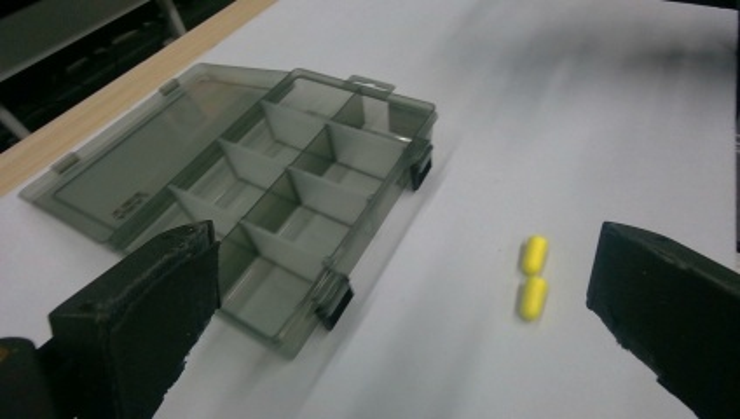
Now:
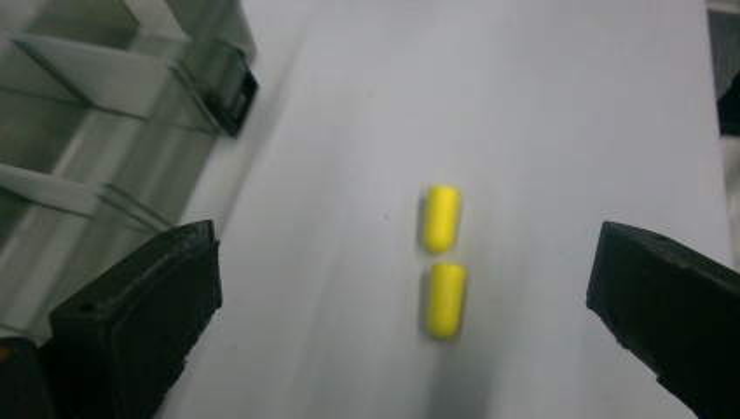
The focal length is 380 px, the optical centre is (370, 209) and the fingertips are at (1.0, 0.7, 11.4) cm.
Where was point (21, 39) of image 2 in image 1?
[329, 124]
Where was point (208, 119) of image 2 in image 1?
[405, 178]
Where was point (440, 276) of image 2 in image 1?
[532, 283]
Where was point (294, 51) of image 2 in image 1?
[452, 151]
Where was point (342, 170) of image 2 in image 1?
[475, 219]
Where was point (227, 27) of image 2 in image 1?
[427, 133]
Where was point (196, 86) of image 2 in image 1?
[409, 160]
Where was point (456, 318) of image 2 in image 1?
[539, 310]
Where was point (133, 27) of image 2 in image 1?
[362, 124]
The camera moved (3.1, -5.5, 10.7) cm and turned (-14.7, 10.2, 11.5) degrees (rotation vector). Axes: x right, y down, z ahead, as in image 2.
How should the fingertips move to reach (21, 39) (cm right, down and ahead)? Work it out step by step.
In image 1: (329, 124)
Lens distortion: small
With the camera's turn undone = (329, 124) rotated by (14.7, -10.2, -11.5) degrees = (221, 26)
Disparity in x = 221 − 21 = 200 px
Pixels from centre = 221 − 370 = -149 px
Depth = (focal length × move right − pixels from centre × move ahead) ÷ disparity = (380 × 3.1 − (-149) × 10.7) ÷ 200 = (1178 − (-1594.3)) ÷ 200 = 2772.3 ÷ 200 = 13.9 cm
Right of the camera = (x − centre x) × depth ÷ focal length = (21 − 370) × 13.9 ÷ 380 = -12.8 cm
Down from the camera = (y − centre y) × depth ÷ focal length = (39 − 209) × 13.9 ÷ 380 = -6.2 cm
From the fingertips = (right, down, depth) − fingertips = (-12.8, -6.2, 13.9) − (1.0, 0.7, 11.4) = (-13.8, -6.9, 2.5) cm
Between the fingers? no
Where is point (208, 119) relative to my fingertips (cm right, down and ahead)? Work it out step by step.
In image 1: (405, 178)
Lens distortion: small
With the camera's turn undone = (405, 178) rotated by (14.7, -10.2, -11.5) degrees = (320, 76)
Disparity in x = 320 − 208 = 112 px
Pixels from centre = 320 − 370 = -50 px
Depth = (focal length × move right − pixels from centre × move ahead) ÷ disparity = (380 × 3.1 − (-50) × 10.7) ÷ 112 = (1178 − (-535)) ÷ 112 = 1713 ÷ 112 = 15.3 cm
Right of the camera = (x − centre x) × depth ÷ focal length = (208 − 370) × 15.3 ÷ 380 = -6.5 cm
Down from the camera = (y − centre y) × depth ÷ focal length = (119 − 209) × 15.3 ÷ 380 = -3.6 cm
From the fingertips = (right, down, depth) − fingertips = (-6.5, -3.6, 15.3) − (1.0, 0.7, 11.4) = (-7.5, -4.3, 3.9) cm
Between the fingers? no
